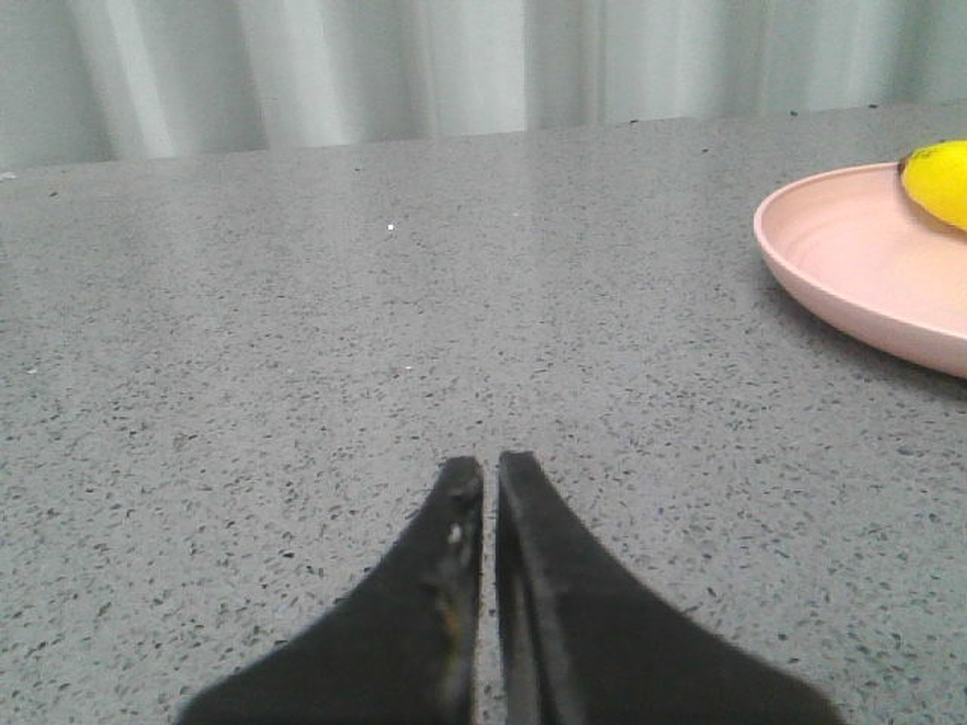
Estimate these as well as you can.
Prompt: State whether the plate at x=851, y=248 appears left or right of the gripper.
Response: Right

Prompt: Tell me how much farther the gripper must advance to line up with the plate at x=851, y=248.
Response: 24.3 cm

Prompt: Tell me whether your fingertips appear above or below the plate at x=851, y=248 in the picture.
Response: Below

